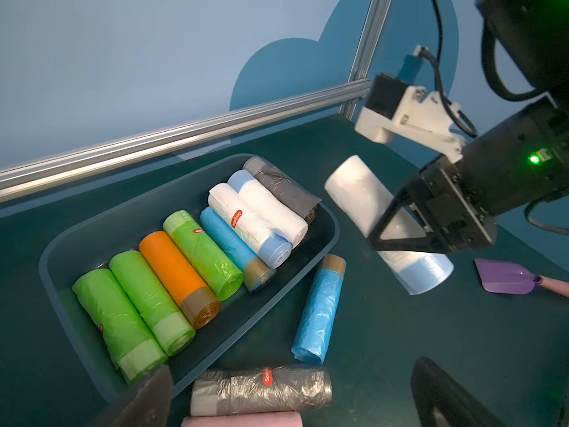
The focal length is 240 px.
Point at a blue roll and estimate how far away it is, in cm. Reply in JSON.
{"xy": [313, 337], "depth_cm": 30.0}
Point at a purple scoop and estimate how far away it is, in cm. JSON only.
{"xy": [505, 278], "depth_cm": 43.4}
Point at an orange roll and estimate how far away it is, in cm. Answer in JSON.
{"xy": [194, 297], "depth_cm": 29.9}
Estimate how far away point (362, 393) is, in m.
0.308
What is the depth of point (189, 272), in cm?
32.0
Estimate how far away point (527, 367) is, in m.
0.365
